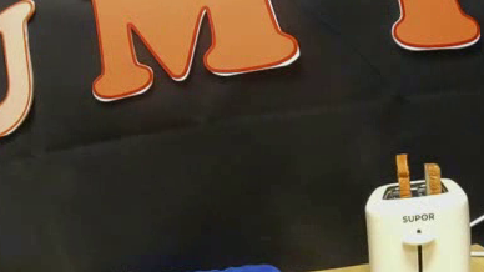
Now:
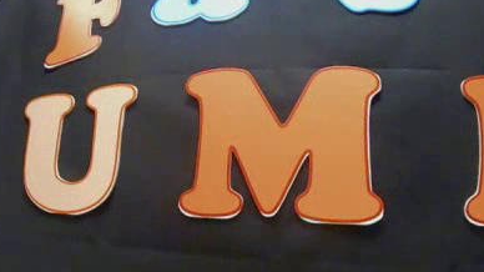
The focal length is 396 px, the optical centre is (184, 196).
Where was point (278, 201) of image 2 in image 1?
[187, 62]
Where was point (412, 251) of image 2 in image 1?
[345, 86]
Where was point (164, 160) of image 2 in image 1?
[71, 56]
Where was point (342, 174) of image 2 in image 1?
[245, 20]
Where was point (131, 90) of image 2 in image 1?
[28, 4]
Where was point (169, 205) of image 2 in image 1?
[85, 96]
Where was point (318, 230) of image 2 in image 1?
[237, 82]
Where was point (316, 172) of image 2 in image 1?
[217, 26]
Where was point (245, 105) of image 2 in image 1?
out of view
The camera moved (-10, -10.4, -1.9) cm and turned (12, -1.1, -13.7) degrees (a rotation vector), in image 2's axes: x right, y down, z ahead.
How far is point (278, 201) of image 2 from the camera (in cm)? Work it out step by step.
Same point in image 1: (187, 62)
Lens distortion: too large to triangulate
Depth by eye ≈ 65.8 cm
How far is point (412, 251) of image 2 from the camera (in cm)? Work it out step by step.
Same point in image 1: (345, 86)
Lens distortion: too large to triangulate
Depth by eye ≈ 55.7 cm
